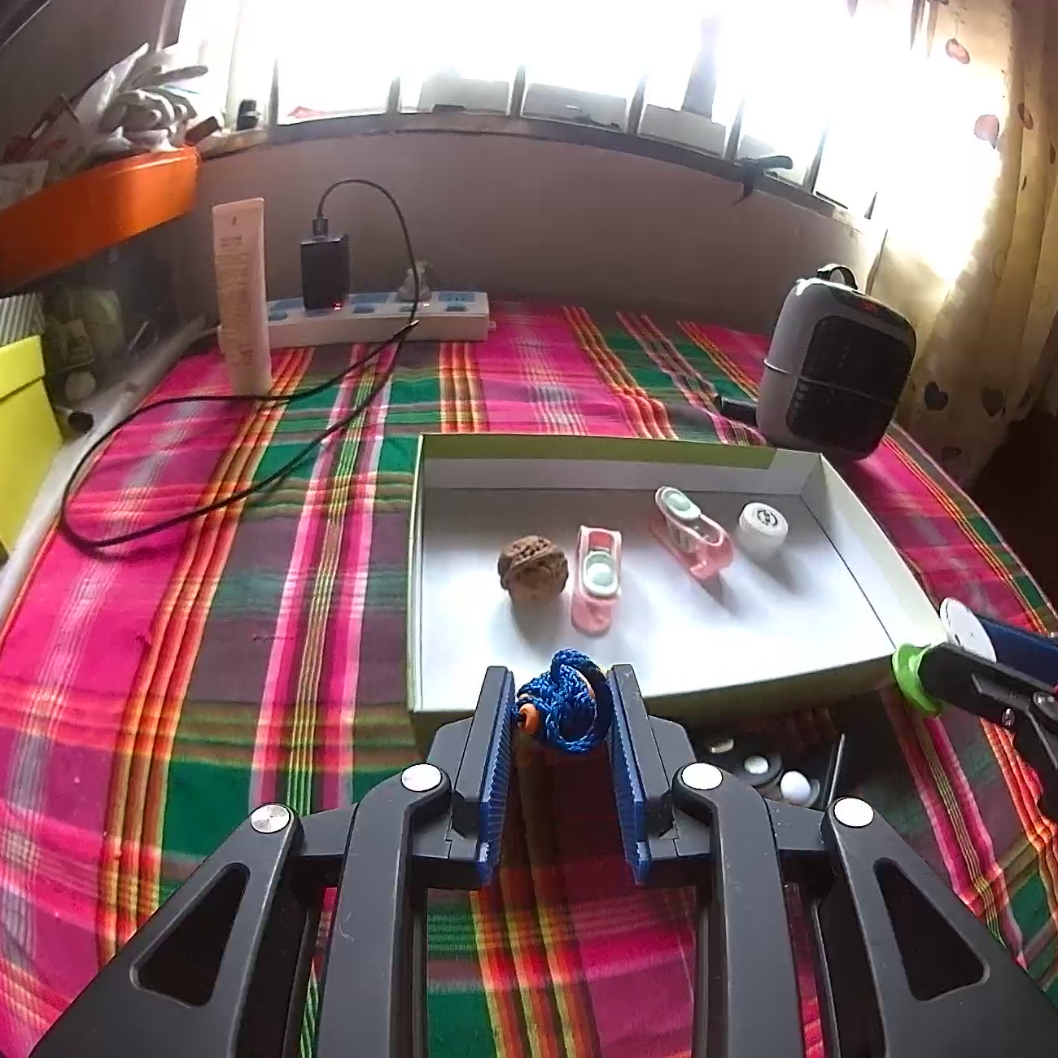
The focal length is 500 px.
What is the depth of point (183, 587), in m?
0.19
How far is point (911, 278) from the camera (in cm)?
53.7
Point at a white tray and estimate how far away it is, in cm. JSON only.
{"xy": [809, 626], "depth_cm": 22.7}
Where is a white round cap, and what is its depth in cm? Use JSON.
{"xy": [759, 531], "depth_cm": 24.4}
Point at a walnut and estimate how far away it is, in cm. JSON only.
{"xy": [533, 563], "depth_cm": 19.8}
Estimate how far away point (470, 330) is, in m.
0.40
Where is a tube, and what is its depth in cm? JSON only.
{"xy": [239, 222], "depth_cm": 22.2}
